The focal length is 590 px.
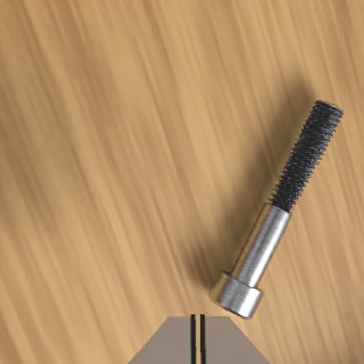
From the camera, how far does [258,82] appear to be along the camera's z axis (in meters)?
0.15

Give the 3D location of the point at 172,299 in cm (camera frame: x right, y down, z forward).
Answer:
(-0.2, 3.0, 14.9)

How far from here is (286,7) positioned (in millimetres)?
147

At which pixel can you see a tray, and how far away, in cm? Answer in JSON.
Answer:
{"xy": [166, 171], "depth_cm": 14.4}

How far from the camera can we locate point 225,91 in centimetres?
14.5

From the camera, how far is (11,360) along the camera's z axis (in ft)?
0.46

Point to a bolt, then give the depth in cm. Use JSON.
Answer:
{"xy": [275, 216], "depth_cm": 14.3}

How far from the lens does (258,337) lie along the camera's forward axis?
157 millimetres

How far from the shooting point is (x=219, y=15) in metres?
0.14

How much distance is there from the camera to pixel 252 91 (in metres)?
0.15

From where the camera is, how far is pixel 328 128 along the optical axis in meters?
0.14
